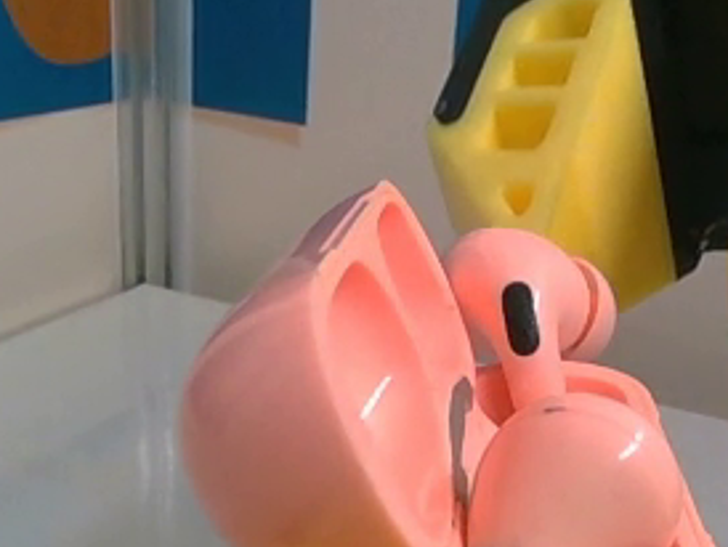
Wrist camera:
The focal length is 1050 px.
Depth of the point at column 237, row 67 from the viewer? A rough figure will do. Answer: 804 mm
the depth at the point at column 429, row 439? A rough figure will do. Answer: 75 mm
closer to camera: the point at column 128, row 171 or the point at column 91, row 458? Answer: the point at column 91, row 458
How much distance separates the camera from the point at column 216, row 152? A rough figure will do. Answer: 832 mm
